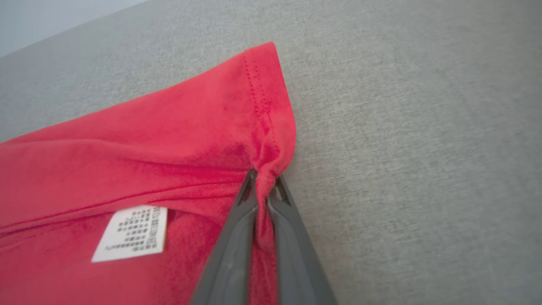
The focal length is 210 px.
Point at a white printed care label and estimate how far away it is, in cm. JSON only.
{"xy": [131, 233], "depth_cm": 10.7}
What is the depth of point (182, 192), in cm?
10.9
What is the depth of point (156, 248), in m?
0.101
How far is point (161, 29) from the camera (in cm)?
19.3
